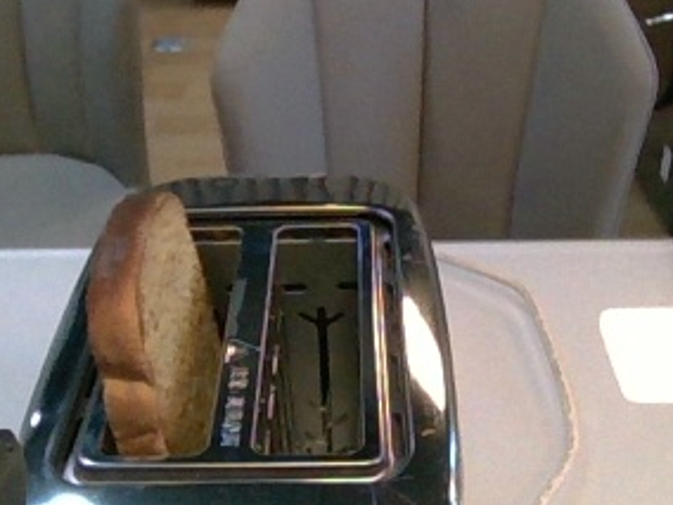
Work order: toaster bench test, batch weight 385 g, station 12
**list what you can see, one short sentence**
A shiny toaster with a slice of bread in it, on a white table with padded chairs behind.

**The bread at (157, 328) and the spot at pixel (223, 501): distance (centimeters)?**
7.3 cm

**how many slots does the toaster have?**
two slots

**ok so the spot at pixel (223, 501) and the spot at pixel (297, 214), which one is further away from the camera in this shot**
The spot at pixel (297, 214)

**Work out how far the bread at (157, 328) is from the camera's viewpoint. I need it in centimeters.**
33.8 cm

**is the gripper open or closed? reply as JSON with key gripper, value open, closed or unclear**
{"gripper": "unclear"}

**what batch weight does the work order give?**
385 g

